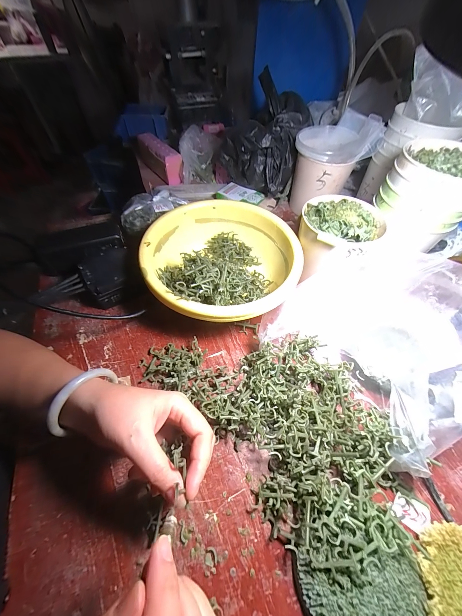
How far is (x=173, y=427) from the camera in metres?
0.231

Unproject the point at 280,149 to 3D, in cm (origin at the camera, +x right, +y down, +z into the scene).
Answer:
(10.4, -33.0, 48.0)

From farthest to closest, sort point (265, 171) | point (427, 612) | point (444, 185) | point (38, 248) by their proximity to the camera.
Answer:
point (265, 171) > point (38, 248) > point (444, 185) > point (427, 612)

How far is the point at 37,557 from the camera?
0.211m

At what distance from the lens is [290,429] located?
249 millimetres

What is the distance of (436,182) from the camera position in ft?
0.908

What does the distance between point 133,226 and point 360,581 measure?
1.697 feet

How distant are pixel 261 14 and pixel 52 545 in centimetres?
88.0

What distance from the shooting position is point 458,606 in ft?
0.586

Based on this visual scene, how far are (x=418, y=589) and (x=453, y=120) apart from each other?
0.566 m

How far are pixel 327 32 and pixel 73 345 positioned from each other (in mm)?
745

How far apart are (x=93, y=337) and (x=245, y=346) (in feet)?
0.734

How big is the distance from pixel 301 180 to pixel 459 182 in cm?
27.9

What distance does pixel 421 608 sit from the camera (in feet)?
0.606

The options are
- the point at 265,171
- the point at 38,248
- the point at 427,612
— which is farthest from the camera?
the point at 265,171

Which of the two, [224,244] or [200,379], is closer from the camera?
[200,379]

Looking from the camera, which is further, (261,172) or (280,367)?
(261,172)

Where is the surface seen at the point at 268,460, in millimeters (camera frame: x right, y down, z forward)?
(42, 171, 258)

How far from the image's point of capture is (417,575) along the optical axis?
19.9 cm

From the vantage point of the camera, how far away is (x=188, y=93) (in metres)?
0.672

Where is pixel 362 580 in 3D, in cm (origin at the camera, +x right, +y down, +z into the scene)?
(10.9, 22.7, 19.2)

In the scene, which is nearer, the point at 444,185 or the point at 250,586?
the point at 250,586

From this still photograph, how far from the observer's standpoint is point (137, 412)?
0.202 m
